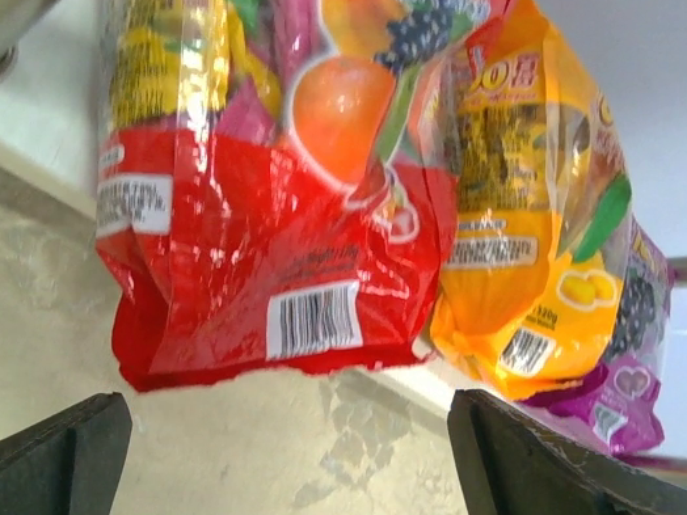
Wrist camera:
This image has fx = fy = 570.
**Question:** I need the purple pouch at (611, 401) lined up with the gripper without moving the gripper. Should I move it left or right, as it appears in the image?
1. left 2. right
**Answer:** 1

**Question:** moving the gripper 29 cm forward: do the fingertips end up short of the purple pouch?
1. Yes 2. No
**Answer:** 2

